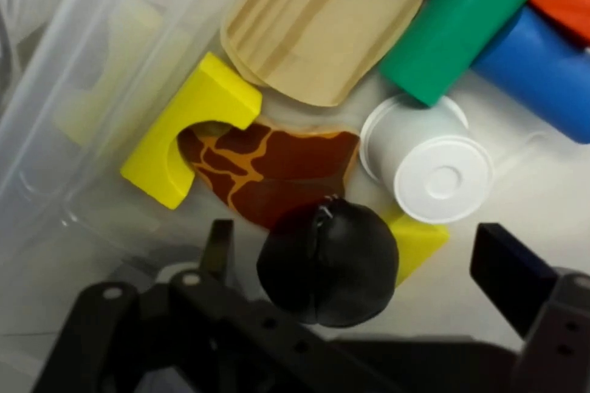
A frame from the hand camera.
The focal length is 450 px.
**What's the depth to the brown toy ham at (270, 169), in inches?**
8.0 inches.

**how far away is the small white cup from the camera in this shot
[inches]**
6.7 inches.

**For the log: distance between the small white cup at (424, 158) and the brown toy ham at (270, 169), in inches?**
2.6 inches.

